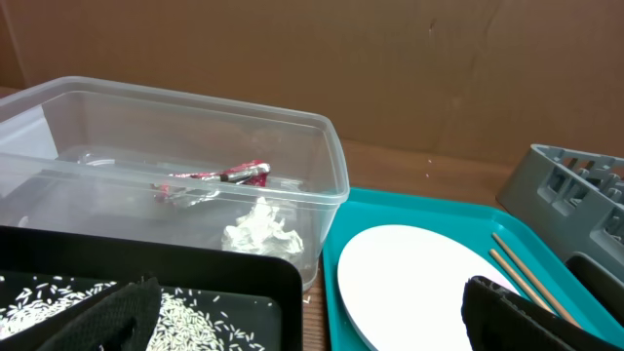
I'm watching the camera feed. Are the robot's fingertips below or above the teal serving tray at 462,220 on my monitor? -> below
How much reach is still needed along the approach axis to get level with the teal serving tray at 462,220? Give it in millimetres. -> 308 mm
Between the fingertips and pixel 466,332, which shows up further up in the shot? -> the fingertips
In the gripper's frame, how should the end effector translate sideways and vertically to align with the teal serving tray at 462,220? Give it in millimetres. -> right 214 mm / down 184 mm
